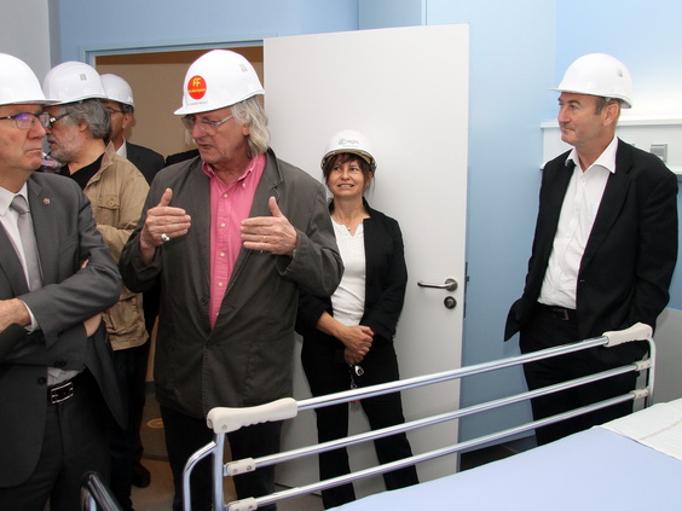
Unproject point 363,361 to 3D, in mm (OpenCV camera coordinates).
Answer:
(97, 467, 2809)

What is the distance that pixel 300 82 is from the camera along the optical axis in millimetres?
3136

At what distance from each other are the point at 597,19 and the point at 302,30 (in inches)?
60.1

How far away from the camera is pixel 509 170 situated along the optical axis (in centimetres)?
337

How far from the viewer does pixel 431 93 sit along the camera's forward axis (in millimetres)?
2951

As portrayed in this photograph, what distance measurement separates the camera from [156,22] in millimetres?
3790

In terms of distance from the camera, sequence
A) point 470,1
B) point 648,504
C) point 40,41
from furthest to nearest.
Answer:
point 40,41 > point 470,1 > point 648,504

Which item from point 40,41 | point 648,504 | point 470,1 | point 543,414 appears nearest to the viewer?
point 648,504

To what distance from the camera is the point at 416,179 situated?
9.93 ft

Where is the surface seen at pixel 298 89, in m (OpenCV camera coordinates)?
(-0.21, -0.82, 3.15)

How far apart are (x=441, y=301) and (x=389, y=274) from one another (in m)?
0.32

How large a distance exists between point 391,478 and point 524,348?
33.4 inches

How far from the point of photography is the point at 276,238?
1.94m

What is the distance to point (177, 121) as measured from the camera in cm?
524

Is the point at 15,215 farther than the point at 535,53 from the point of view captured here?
No

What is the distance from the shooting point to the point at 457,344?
302 centimetres

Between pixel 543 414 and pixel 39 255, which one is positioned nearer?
pixel 39 255

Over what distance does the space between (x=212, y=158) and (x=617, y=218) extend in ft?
4.88

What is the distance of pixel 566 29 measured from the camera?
11.0 ft

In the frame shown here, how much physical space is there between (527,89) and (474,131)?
1.26 ft

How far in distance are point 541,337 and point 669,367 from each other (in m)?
0.72

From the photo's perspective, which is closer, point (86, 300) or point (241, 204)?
point (86, 300)

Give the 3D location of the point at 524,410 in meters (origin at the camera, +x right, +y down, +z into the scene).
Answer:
(1.01, 0.86, 3.58)
